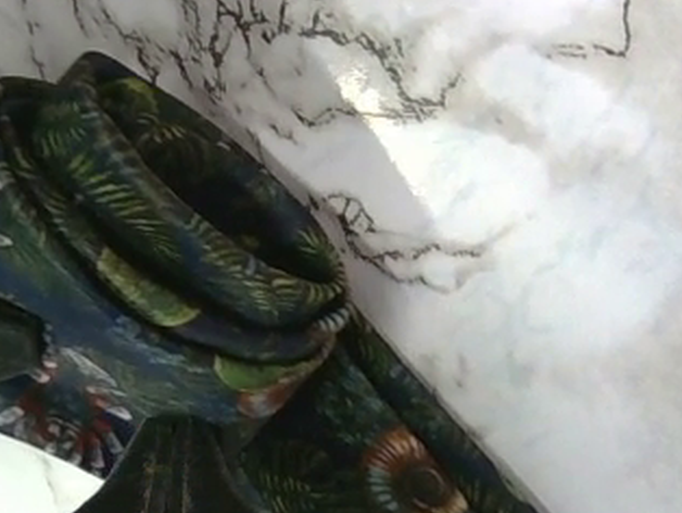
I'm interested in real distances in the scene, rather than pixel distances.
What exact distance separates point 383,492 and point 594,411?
0.037 m

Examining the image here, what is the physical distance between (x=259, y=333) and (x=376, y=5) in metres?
0.055

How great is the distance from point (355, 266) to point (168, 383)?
0.041m

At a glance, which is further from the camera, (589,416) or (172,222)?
(589,416)

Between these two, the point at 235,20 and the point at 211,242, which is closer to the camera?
the point at 211,242

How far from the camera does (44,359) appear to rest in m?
0.130

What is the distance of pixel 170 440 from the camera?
0.130m

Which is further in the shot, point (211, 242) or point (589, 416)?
point (589, 416)

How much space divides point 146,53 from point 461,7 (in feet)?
0.185

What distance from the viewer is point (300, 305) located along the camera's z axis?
0.127 metres

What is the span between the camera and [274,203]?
5.31 inches

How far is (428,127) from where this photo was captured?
14.0 centimetres

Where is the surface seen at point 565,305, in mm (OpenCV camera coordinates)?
(35, 8, 139)

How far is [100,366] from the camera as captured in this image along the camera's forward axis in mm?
127

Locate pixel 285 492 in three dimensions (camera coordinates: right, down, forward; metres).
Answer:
(-0.010, 0.043, 0.154)

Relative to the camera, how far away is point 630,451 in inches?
5.57

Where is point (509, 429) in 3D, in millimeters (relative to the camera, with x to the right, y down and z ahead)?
(28, 29, 148)

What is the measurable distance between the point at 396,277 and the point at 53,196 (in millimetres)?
60

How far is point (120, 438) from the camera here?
143mm

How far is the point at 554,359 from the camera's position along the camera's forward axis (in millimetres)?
142
